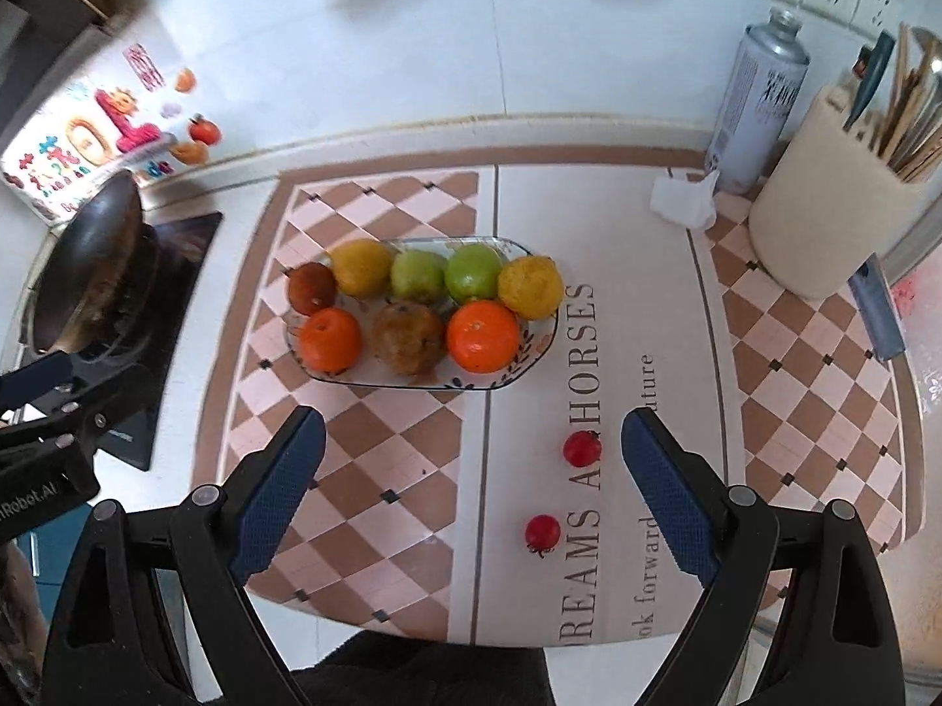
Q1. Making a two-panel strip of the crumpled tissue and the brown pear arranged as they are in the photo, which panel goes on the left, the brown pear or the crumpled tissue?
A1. The brown pear.

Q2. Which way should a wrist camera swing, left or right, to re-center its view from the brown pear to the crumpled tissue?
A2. Right.

